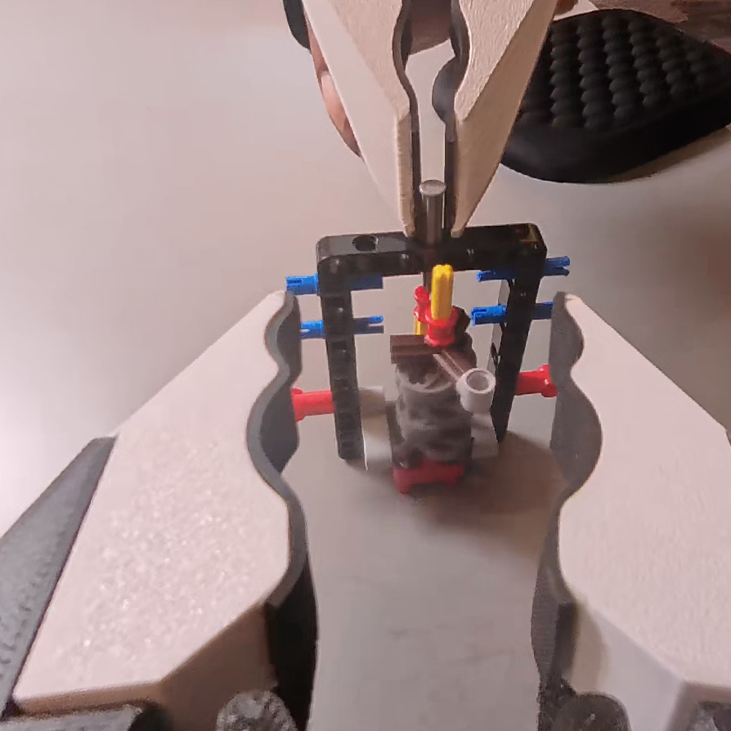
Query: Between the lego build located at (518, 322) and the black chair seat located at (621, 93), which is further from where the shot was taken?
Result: The black chair seat
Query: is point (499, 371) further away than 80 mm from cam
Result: Yep
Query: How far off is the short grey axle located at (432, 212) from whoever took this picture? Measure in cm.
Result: 14.8 cm
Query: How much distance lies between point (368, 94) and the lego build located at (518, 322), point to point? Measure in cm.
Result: 6.7 cm
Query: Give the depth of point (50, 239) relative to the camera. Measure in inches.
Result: 11.8 in
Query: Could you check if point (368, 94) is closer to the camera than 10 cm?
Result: Nope
